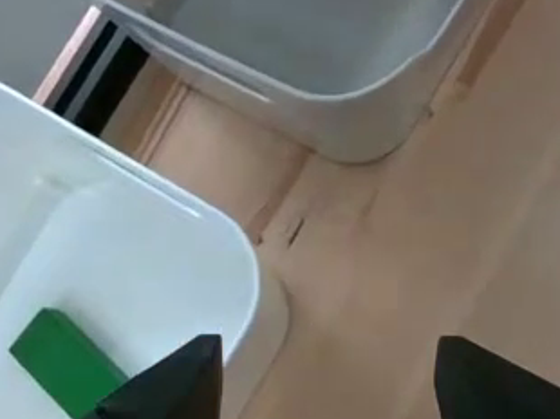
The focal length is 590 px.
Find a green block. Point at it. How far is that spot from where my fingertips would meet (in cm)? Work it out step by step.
Where the fingertips would meet: pixel (339, 365), depth ~ 11.0 cm
Green block: pixel (71, 367), depth ~ 23.9 cm
Forward = object depth - fingertip depth = 23.9 - 11.0 = 12.9 cm
Right of the fingertips ~ -9.8 cm
Down from the fingertips ~ 2.4 cm
Straight-line distance = sqrt(forward**2 + right**2 + down**2) = sqrt(12.9**2 + (-9.8)**2 + 2.4**2) = 16.4 cm
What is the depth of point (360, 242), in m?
0.233
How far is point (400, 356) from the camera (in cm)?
22.0
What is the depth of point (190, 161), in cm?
25.9
